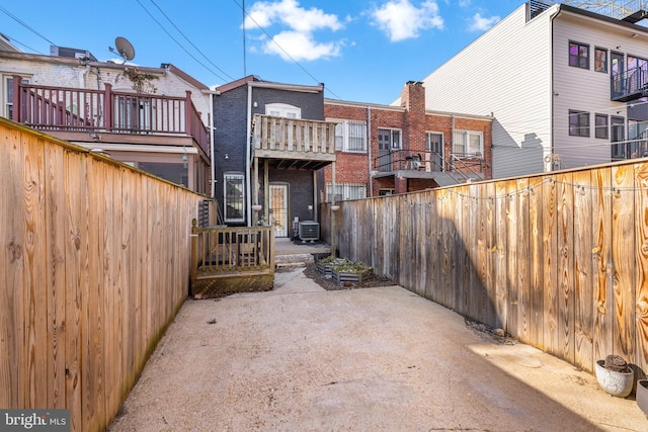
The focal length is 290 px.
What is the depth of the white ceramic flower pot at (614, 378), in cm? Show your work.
Endpoints: (596, 378), (634, 378)
Real span: about 30.3 cm
Apparent span = 634 - 596 = 38 px
Depth = focal length * real span / apparent span = 290 * 30.3 / 38 = 231.2 cm
